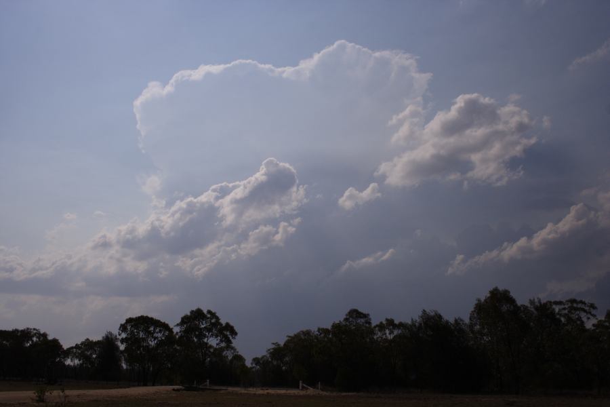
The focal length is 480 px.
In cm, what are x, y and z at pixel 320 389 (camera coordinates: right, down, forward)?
(207, 2531, 6512)

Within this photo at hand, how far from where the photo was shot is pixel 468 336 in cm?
6756

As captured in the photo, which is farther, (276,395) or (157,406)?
(276,395)

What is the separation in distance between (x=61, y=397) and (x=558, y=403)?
1576 inches

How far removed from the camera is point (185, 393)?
53.8 m

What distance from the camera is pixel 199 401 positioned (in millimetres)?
39156

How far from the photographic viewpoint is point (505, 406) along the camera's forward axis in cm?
3525

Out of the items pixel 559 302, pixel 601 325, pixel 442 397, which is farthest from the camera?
pixel 559 302

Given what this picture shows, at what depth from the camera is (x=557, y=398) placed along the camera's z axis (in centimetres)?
4656

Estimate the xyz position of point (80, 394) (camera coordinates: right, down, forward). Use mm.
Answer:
(-20962, 17800, 44656)

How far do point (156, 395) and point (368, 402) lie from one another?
22498mm

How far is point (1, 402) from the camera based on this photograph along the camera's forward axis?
3244 centimetres

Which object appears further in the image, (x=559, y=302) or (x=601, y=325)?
(x=559, y=302)

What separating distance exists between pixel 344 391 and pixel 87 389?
3381 cm

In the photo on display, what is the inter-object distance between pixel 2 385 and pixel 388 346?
59047 mm

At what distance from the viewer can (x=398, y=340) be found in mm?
74875

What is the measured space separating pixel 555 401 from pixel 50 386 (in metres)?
71.8

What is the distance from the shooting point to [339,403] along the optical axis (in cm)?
3803

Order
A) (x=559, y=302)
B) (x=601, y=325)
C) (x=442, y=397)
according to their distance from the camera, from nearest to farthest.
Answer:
1. (x=442, y=397)
2. (x=601, y=325)
3. (x=559, y=302)

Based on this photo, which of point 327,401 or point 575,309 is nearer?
point 327,401

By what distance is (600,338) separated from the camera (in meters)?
57.4

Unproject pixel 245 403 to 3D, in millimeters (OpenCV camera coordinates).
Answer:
(-4611, 15521, 37219)

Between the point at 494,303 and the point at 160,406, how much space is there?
48.3m
